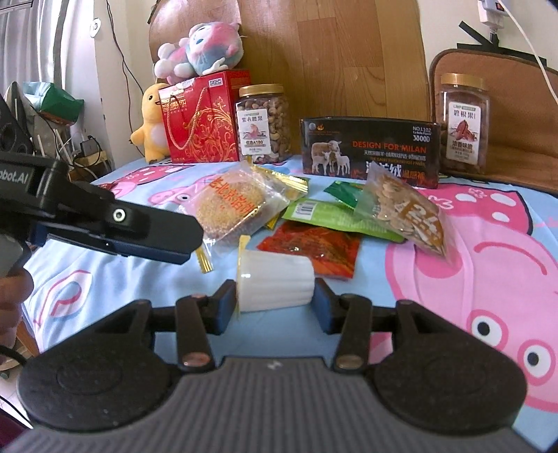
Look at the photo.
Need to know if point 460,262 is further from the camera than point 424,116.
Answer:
No
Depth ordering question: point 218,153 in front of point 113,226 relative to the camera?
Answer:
No
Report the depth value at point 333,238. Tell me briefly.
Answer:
It's 202 mm away.
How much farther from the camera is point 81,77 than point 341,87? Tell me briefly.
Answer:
Just about 179 mm.
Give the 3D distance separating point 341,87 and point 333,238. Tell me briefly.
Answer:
About 446 mm apart.
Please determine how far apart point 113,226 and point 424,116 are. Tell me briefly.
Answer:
About 572 mm apart.
